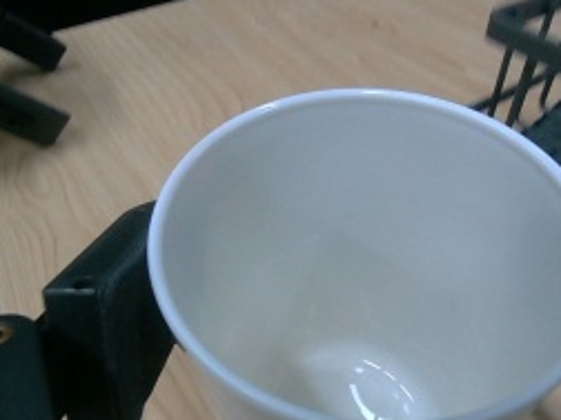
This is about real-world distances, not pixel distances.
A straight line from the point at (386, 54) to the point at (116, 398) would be 33.6 cm long.
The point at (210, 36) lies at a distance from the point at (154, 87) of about 8.1 cm.
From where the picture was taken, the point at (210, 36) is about 38.8 cm away.
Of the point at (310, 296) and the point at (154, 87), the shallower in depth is the point at (310, 296).
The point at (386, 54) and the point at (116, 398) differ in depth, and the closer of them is the point at (116, 398).
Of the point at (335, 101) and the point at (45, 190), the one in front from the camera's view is the point at (335, 101).
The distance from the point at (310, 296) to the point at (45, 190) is 19.5 cm.
